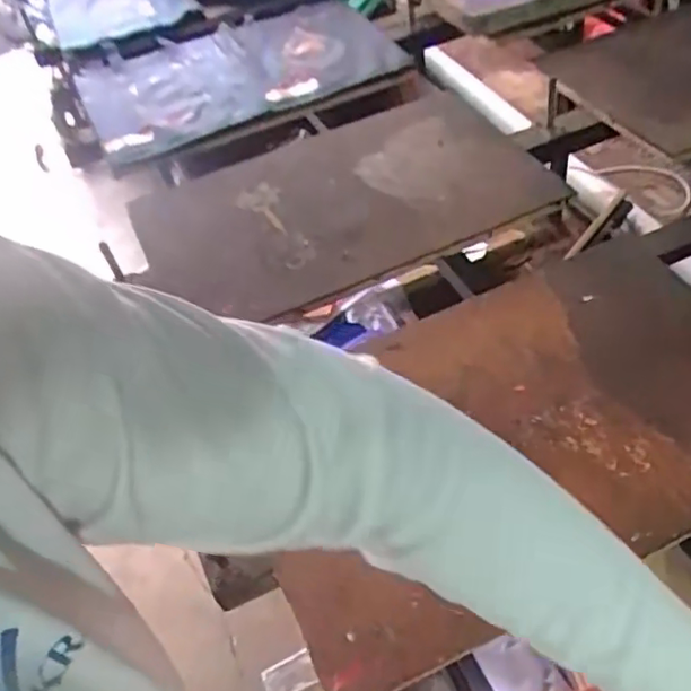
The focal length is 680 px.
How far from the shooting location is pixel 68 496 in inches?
9.99

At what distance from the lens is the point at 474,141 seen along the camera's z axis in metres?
1.182

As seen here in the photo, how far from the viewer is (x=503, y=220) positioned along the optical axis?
1.017m

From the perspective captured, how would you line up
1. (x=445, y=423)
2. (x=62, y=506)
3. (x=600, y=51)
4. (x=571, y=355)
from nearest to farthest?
(x=62, y=506) < (x=445, y=423) < (x=571, y=355) < (x=600, y=51)

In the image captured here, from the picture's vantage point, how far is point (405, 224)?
3.395ft

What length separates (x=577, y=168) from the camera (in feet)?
7.767

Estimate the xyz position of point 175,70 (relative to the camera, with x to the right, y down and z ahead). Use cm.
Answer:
(-33.4, -54.1, 149.1)

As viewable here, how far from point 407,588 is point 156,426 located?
0.431 metres

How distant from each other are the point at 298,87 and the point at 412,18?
51.1 cm

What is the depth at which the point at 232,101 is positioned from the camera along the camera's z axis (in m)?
1.371

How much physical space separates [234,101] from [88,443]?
4.034 ft

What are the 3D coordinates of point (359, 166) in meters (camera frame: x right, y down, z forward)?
(0.031, -0.287, 1.179)

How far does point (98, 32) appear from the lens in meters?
1.851

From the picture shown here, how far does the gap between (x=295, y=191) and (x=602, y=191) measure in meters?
1.519

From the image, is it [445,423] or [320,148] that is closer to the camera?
[445,423]

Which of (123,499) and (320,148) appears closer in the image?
(123,499)

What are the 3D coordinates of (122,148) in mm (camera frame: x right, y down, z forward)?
(-409, -356, 1368)

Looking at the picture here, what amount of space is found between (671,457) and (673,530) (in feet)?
0.272

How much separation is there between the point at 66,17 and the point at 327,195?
1.190m

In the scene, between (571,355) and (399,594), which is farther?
(571,355)

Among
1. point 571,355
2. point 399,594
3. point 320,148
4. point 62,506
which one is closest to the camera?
point 62,506

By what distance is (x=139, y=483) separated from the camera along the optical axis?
261 millimetres

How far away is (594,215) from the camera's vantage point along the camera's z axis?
2269 mm
